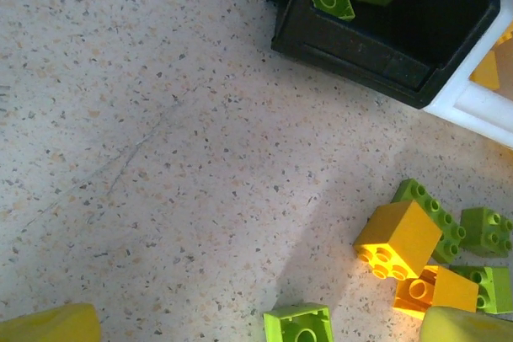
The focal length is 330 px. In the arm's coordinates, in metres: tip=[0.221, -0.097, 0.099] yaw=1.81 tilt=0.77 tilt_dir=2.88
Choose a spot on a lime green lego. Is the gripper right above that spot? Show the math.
Lime green lego: at (298, 330)
Spot straight below the gripper: (188, 294)
Error right in the image ≈ 0.055 m
Error up in the image ≈ -0.019 m
Image right, in the arm's axes = (cos(yaw), sin(yaw)) = (cos(1.81), sin(1.81)) = (-0.237, 0.972)
Image up, in the arm's axes = (-sin(yaw), cos(yaw)) = (-0.972, -0.237)
Move = error right × image right + error up × image up = 0.055 × (-0.237, 0.972) + (-0.019) × (-0.972, -0.237) = (0.005, 0.058) m
Goal = tip + move = (0.221, -0.097) + (0.005, 0.058) = (0.226, -0.039) m
Length of the move = √(0.005² + 0.058²) = 0.058 m
Lined up (within 0.02 m)? 0.058 ≥ 0.02, so no
